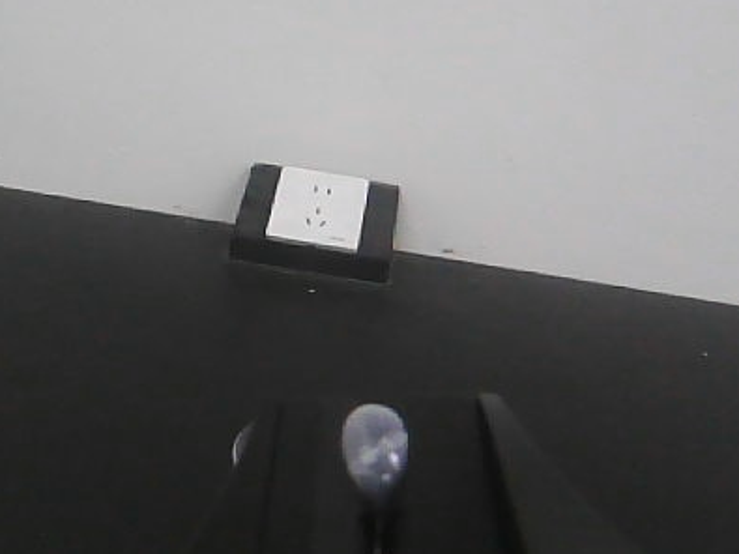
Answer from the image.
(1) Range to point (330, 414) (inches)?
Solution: 4.3
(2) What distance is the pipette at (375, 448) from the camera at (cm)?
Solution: 10.2
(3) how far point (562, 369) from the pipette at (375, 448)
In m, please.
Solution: 0.655
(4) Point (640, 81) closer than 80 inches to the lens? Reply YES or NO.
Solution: YES.
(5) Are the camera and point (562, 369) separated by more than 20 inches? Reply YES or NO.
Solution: YES.
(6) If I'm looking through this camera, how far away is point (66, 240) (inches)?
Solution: 32.6
